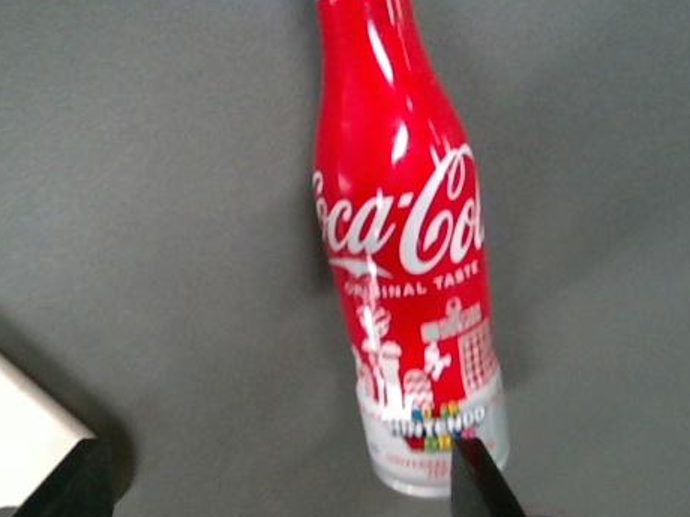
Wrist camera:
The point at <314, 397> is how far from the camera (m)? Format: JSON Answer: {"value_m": 0.235}
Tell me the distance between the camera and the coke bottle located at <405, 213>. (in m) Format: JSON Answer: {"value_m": 0.167}
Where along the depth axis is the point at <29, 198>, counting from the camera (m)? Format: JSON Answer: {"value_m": 0.202}
